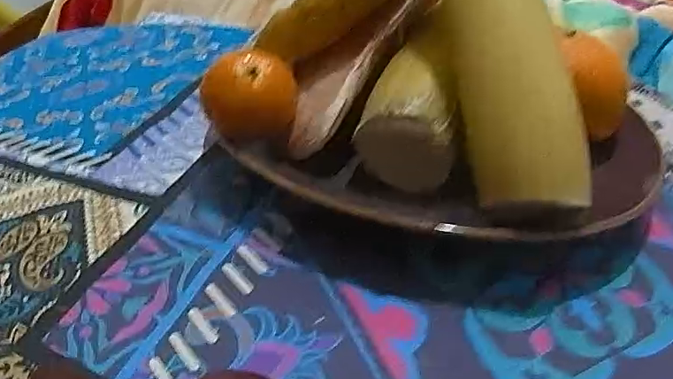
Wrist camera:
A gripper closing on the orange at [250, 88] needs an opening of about 0.033 m.
